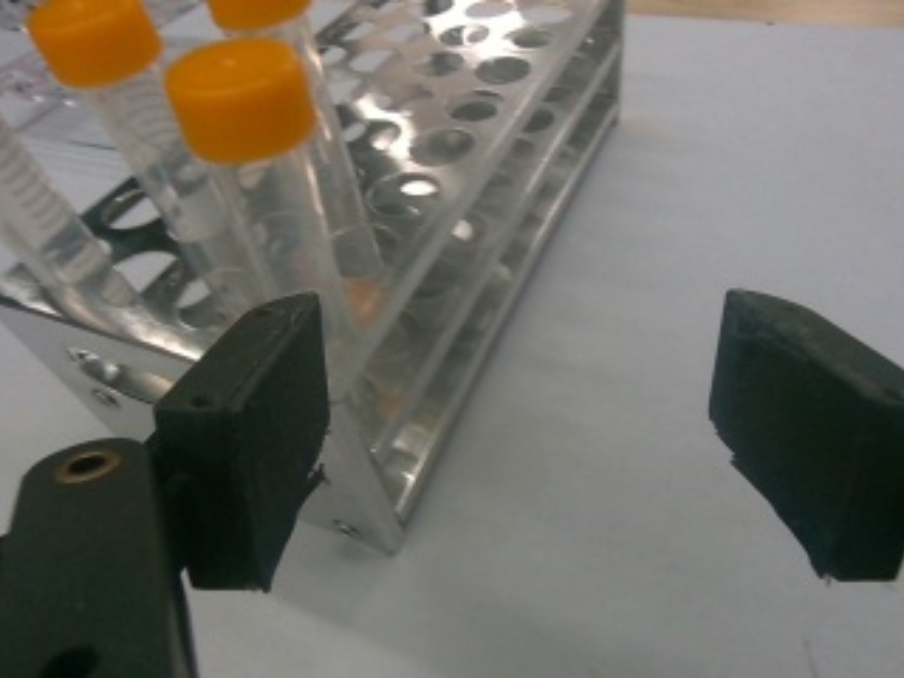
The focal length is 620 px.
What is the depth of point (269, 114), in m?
0.095
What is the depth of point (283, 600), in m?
0.167
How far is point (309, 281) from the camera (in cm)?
12.6
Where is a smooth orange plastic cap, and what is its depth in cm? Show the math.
Location: (238, 80)
Edge pixels: (179, 119), (303, 82)
Size in the image = sqrt((303 - 179)^2 + (119 - 82)^2) = 129 px
Actual size ≈ 2.0 cm
Depth = focal length * actual size / size in the image = 620 * 2.0 / 129 = 9.6 cm
